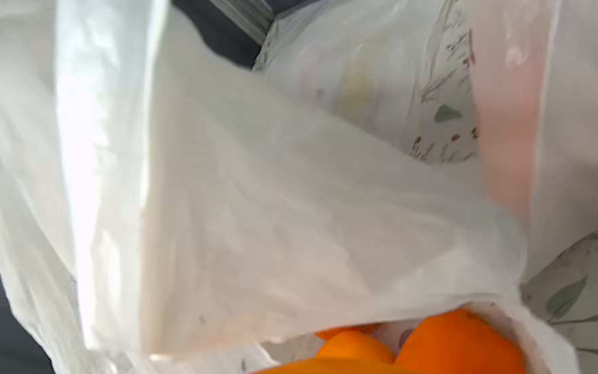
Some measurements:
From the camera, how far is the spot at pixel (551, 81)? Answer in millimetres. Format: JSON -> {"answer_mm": 228}
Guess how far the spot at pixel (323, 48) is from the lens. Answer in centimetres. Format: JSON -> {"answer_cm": 64.0}
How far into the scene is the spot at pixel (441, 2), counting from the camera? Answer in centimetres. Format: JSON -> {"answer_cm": 49.7}
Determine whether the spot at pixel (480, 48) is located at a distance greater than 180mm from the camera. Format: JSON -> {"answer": true}
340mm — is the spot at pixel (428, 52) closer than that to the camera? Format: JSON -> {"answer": false}
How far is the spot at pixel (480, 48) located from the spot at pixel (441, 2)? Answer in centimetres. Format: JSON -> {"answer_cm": 25.1}
